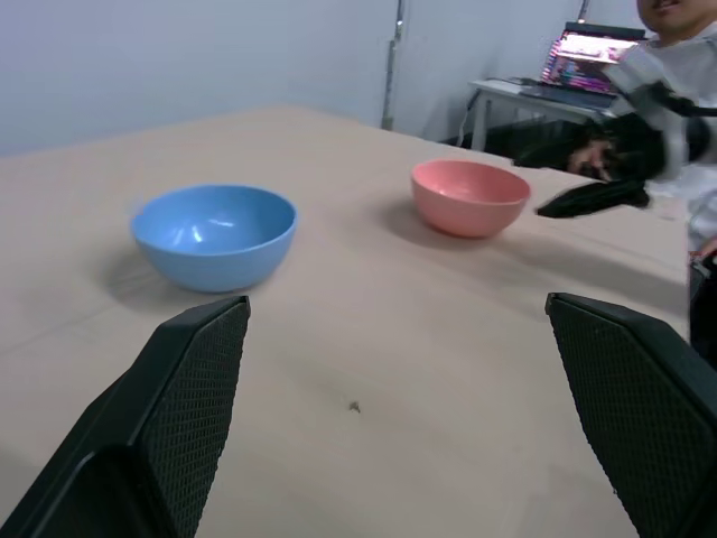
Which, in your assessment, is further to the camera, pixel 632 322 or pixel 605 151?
pixel 605 151

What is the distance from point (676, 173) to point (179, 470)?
429 mm

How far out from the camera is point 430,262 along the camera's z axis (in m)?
0.426

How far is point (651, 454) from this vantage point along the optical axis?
67 mm

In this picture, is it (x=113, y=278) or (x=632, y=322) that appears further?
(x=113, y=278)

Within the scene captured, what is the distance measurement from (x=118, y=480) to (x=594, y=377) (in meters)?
0.080

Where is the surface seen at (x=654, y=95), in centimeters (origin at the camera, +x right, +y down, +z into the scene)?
(24.0, -14.2, 35.3)

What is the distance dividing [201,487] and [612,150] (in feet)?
1.364

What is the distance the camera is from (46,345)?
11.72 inches

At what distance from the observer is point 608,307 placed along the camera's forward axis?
0.084 metres

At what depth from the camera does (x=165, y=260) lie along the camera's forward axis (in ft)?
1.064

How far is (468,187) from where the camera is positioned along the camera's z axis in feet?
1.770

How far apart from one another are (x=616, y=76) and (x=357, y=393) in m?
0.349

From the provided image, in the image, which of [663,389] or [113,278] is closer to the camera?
[663,389]

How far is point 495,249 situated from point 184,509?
0.433m

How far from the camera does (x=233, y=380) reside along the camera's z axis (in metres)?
0.091

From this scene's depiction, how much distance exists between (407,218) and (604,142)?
20.9cm

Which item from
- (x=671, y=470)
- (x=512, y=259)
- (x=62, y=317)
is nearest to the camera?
(x=671, y=470)

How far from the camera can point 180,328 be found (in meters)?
0.074

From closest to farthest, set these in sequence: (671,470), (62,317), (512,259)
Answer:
(671,470) < (62,317) < (512,259)

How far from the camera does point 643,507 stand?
67mm

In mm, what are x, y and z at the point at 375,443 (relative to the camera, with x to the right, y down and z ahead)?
(10, 96, 245)

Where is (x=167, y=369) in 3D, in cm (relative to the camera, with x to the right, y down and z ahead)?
(-2.8, 1.4, 6.5)
